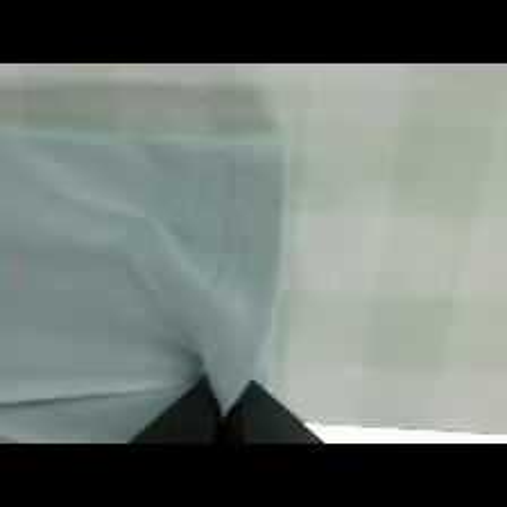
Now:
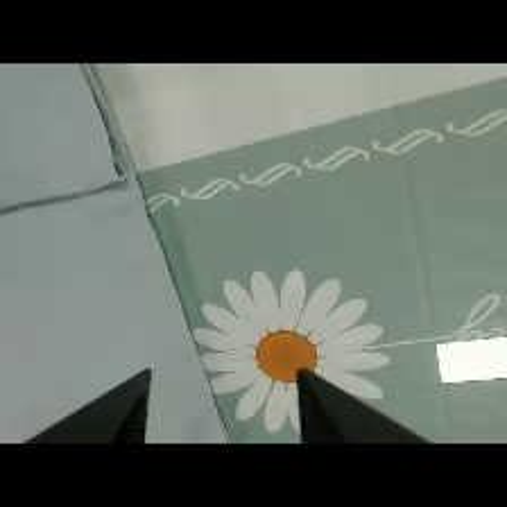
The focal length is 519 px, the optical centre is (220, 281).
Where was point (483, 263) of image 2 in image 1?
out of view
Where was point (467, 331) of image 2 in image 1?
out of view
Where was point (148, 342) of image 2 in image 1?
out of view
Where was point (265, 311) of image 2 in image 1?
out of view
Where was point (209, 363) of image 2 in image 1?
out of view
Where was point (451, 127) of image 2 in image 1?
out of view
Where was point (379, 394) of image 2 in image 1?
out of view
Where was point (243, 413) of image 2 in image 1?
out of view
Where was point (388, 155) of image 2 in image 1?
out of view
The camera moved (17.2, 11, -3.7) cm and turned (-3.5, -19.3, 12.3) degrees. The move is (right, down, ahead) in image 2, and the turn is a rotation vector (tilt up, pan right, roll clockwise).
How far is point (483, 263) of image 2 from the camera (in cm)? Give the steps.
Match in image 1: out of view, so can't triangulate
Depth by eye ≈ 29.2 cm
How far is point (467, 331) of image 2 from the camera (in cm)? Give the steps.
Match in image 1: out of view, so can't triangulate
Depth by eye ≈ 31.1 cm
